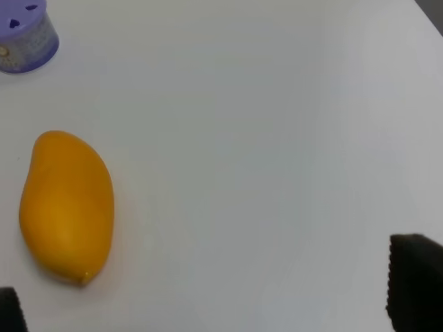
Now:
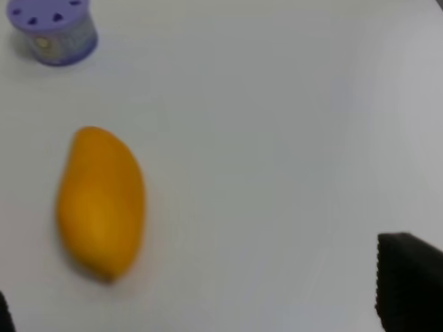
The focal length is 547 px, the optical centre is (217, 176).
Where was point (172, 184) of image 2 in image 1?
[141, 183]
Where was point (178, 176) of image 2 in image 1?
[147, 175]
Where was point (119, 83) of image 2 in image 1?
[82, 86]
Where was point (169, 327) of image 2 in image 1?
[145, 327]
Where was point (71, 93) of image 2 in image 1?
[33, 99]
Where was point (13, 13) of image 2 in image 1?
out of view
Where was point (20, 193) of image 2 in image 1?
out of view
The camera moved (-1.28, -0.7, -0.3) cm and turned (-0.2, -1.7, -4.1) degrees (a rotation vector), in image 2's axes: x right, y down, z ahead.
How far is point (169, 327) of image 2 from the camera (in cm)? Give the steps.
Match in image 1: (145, 327)
Lens distortion: small
Corrected for the turn = (145, 327) rotated by (0.2, 1.7, 4.1) degrees = (151, 319)
Parallax in x = 151 - 169 = -18 px
Pixels from centre = 151 - 217 = -66 px
Depth = (focal length * move right - pixels from centre * move ahead) / parallax = (547 * (-1.28) - (-66) * (-0.3)) / (-18) = (-700.16 - 19.8) / (-18) = -719.96 / (-18) = 40.0 cm
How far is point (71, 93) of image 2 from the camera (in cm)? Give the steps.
Match in image 1: (33, 99)
Lens distortion: small
Corrected for the turn = (33, 99) rotated by (0.2, 1.7, 4.1) degrees = (57, 86)
Parallax in x = 57 - 71 = -14 px
Pixels from centre = 57 - 217 = -160 px
Depth = (focal length * move right - pixels from centre * move ahead) / parallax = (547 * (-1.28) - (-160) * (-0.3)) / (-14) = (-700.16 - 48) / (-14) = -748.16 / (-14) = 53.4 cm
